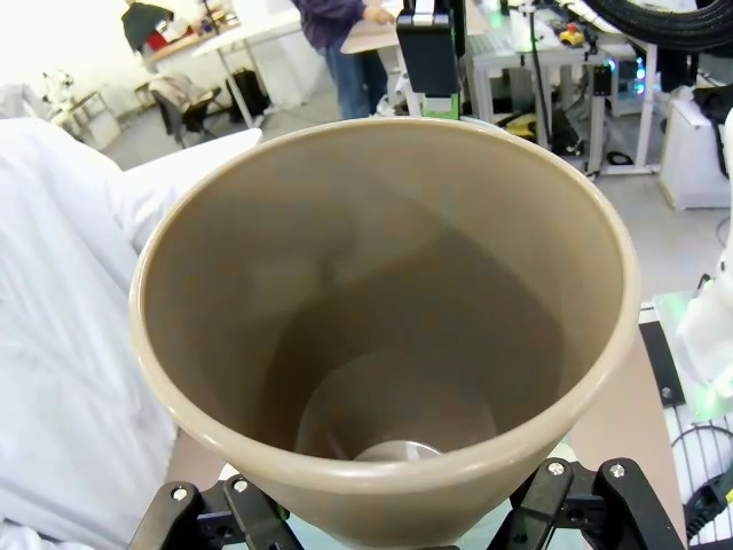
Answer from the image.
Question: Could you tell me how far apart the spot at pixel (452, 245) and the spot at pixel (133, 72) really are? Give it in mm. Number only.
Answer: 5095

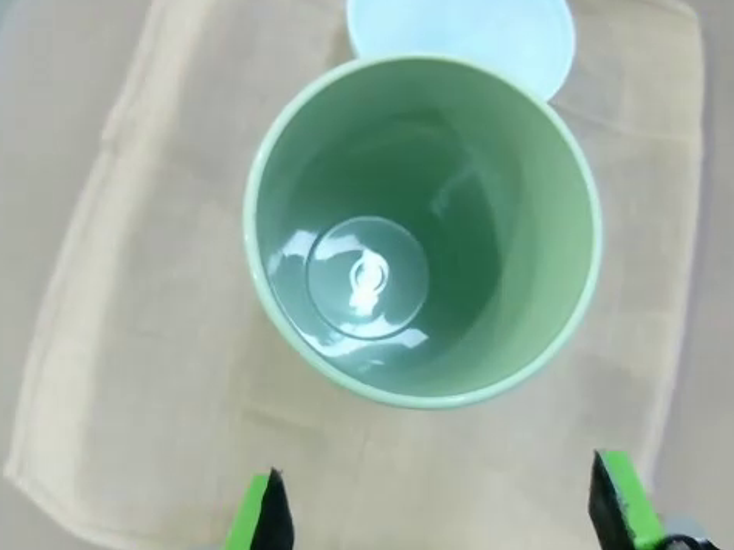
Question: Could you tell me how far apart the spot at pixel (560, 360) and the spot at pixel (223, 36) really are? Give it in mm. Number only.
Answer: 259

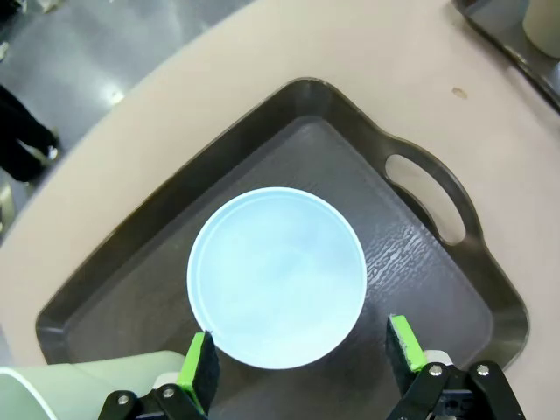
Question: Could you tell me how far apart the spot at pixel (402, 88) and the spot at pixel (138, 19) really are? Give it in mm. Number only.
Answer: 2047

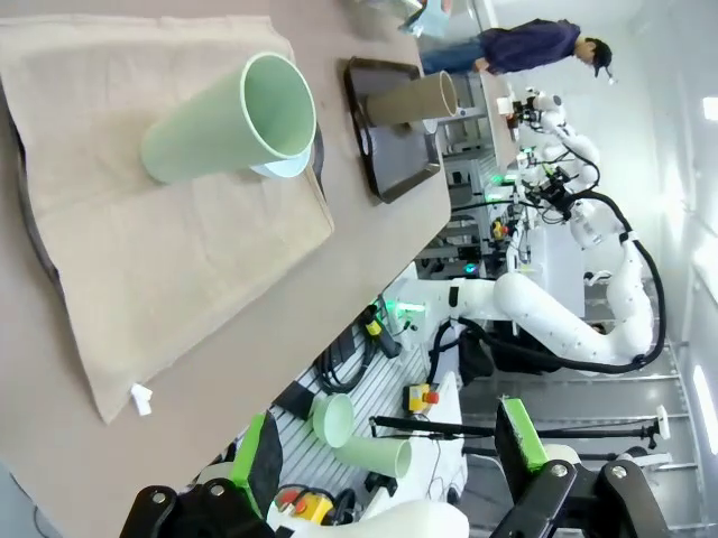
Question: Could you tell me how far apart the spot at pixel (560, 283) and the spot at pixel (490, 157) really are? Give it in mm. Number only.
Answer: 981

